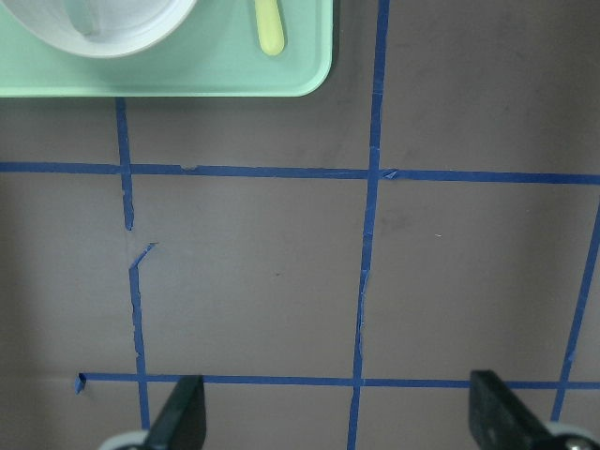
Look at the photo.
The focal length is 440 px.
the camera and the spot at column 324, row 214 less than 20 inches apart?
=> Yes.
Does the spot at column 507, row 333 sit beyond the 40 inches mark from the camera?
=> No.
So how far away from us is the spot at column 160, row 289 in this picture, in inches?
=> 18.0 inches.
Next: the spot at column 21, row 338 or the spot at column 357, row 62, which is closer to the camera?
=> The spot at column 357, row 62.
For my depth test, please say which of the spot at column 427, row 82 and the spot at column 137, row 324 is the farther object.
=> The spot at column 137, row 324.
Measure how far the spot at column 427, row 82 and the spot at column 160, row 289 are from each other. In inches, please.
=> 13.2 inches.
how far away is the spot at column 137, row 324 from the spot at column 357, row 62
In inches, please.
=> 13.8 inches.
